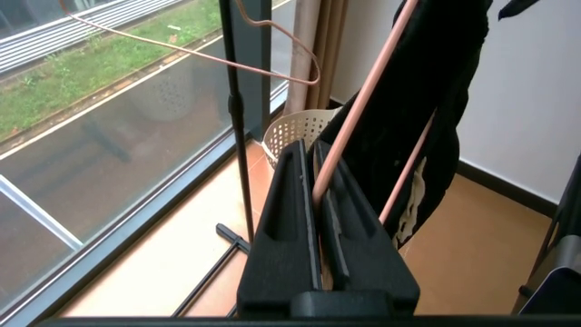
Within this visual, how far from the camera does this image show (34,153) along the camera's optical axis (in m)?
0.841

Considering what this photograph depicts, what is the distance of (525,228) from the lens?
1.391 meters

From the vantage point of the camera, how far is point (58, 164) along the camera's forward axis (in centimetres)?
91.6

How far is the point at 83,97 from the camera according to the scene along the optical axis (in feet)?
2.909

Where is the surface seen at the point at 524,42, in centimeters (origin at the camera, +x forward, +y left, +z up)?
(107.7, -86.3, 44.4)

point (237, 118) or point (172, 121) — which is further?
point (172, 121)

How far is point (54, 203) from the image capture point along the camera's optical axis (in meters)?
0.963

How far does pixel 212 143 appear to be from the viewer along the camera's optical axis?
5.033ft

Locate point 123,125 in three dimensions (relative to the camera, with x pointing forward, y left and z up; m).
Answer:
(1.050, 0.598, 0.133)

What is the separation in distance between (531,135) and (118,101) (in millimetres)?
1637

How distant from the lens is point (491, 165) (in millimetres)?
1435

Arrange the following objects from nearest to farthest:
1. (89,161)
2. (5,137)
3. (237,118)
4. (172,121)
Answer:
(237,118)
(5,137)
(89,161)
(172,121)

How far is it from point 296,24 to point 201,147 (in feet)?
2.411

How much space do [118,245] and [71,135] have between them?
482 millimetres

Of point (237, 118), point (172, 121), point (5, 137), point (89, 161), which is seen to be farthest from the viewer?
point (172, 121)

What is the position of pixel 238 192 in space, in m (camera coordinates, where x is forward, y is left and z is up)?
(1.415, 0.245, -0.139)

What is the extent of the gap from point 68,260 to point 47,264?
0.206ft

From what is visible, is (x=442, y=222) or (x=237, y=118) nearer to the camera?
(x=237, y=118)

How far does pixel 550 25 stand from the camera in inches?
39.82

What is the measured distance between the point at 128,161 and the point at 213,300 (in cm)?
62.8

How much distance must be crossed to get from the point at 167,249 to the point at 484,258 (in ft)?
4.478

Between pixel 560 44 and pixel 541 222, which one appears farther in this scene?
pixel 541 222

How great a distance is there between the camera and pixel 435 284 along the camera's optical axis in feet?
3.942
